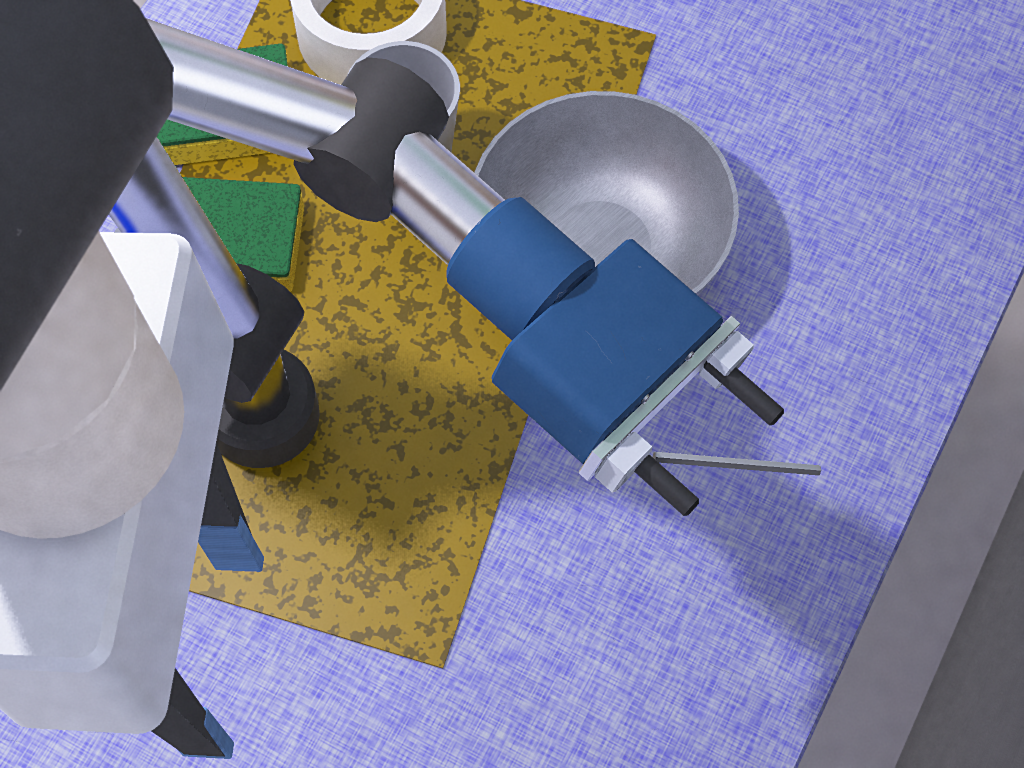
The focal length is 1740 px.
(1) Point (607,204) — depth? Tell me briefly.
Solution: 110.6 cm.
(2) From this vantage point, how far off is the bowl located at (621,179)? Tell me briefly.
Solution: Maybe 110.9 cm.
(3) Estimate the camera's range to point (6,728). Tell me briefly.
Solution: About 96.7 cm from the camera.
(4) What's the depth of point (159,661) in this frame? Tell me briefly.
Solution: Depth: 47.3 cm.
